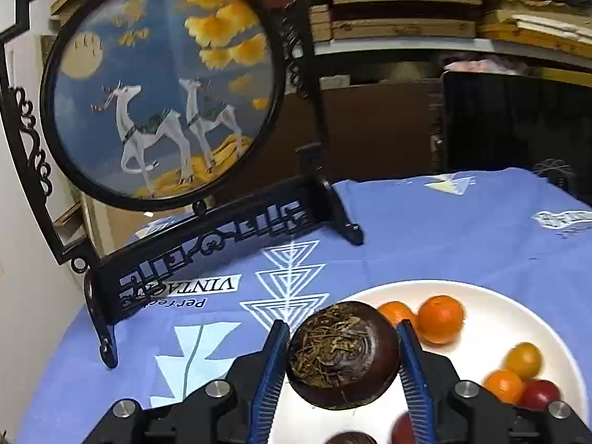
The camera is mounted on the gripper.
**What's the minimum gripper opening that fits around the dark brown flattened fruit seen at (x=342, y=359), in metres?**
About 0.039 metres

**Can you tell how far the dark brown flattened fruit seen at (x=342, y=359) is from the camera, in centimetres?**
About 9.8 centimetres

